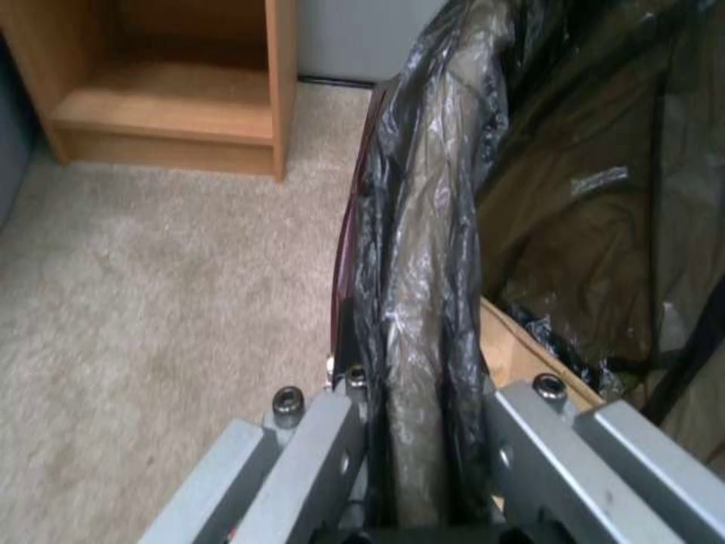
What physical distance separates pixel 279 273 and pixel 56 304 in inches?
11.50

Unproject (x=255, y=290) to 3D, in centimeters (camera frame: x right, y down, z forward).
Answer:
(-15.6, 1.6, 54.2)

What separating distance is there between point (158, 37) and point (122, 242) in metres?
0.435

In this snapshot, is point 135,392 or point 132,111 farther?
point 132,111

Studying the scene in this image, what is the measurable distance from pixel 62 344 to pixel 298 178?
1.327 feet

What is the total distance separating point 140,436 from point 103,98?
1.630ft

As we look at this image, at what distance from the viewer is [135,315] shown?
0.496 m

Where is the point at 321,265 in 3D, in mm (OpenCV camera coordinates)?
(-65, -12, 583)

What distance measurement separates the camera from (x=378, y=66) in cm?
91.2

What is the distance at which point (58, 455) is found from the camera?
1.281ft

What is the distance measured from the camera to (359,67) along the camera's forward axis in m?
0.914

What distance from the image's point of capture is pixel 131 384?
44.3 centimetres

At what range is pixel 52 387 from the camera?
16.90 inches

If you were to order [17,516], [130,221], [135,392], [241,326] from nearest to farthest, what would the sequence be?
[17,516] → [135,392] → [241,326] → [130,221]

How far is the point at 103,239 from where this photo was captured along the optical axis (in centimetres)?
56.2

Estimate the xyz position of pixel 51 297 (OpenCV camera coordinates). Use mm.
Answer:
(-418, 21, 496)

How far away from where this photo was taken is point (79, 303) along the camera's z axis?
495 mm

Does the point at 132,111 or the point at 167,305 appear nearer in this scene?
the point at 167,305

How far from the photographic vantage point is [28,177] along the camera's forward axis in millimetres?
610

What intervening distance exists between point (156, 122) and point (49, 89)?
6.38 inches

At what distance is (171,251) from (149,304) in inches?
3.20

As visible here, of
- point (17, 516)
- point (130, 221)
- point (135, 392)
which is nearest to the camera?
point (17, 516)

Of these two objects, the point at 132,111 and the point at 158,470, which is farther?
the point at 132,111
